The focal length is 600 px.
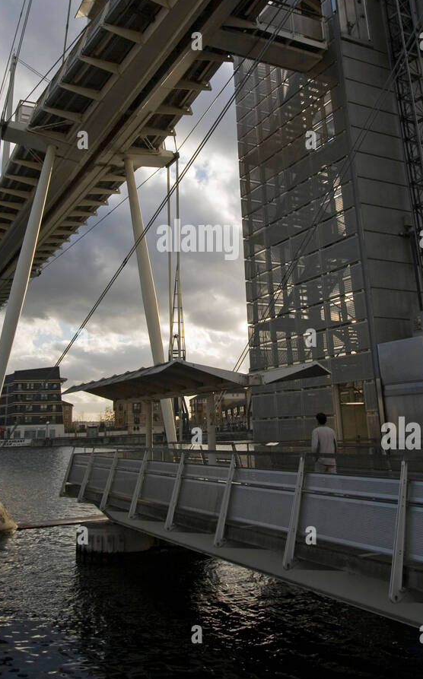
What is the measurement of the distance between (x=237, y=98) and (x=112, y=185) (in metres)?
7.69

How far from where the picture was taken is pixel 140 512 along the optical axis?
1229 cm

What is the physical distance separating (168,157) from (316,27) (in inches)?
294

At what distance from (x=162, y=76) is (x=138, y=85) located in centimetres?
81

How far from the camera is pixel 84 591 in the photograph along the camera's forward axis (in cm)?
1413

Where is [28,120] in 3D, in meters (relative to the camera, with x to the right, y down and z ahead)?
(-6.68, -8.00, 21.10)

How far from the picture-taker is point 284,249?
24.3 meters

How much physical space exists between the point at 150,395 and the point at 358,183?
10.2 metres

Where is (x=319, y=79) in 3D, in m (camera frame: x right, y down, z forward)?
(4.16, -10.03, 22.35)

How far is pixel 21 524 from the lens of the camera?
22736mm

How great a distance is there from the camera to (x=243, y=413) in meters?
60.0

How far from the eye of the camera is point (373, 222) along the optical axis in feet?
67.2

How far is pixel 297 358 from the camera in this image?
2313 centimetres

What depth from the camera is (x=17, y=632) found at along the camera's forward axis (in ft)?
36.9

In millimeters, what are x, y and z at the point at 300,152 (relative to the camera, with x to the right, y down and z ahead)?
(3545, -7480, 23432)

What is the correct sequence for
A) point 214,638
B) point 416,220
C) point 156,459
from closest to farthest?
point 214,638, point 156,459, point 416,220

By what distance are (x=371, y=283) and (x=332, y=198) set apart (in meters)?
3.56

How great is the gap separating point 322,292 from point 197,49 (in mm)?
9654

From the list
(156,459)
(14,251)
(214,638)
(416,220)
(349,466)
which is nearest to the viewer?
(349,466)

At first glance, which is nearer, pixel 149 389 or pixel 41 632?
pixel 41 632

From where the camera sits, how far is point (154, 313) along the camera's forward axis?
73.0ft

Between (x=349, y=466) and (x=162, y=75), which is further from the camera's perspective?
(x=162, y=75)
